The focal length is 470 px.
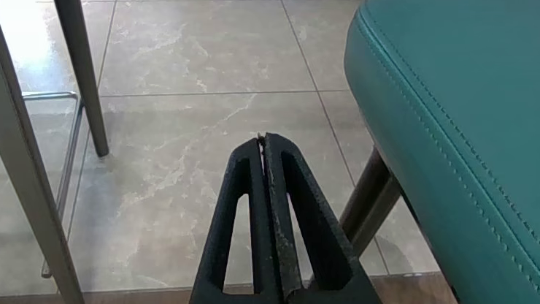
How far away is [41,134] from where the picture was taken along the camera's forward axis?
3.767 feet

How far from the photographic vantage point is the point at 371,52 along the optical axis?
32.4cm

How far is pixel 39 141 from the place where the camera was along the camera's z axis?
1129 millimetres

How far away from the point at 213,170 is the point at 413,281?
495 millimetres

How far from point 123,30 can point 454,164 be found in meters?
1.548

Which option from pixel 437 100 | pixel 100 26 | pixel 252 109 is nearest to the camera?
pixel 437 100

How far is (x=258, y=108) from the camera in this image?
1315 mm

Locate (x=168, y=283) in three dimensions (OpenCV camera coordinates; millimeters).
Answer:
(-190, 248, 866)

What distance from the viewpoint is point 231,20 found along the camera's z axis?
5.604ft

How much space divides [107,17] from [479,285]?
66.64 inches

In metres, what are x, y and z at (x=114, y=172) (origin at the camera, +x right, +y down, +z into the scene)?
(-0.364, 0.046, 1.074)

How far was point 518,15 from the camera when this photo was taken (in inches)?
12.51

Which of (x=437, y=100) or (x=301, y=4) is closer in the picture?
(x=437, y=100)

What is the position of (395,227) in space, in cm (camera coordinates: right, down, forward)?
(26.8, 16.1, 102.6)

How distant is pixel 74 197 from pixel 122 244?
0.582ft

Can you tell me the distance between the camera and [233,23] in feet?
5.543

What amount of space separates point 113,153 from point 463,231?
3.349ft

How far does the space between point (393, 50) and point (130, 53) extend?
131.1 cm

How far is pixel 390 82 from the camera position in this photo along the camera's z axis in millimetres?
297

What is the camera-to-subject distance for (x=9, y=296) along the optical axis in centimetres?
80.7

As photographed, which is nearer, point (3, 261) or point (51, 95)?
point (3, 261)

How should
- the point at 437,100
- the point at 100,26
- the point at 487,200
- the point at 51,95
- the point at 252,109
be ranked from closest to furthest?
the point at 487,200
the point at 437,100
the point at 51,95
the point at 252,109
the point at 100,26

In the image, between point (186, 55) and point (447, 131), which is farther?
point (186, 55)
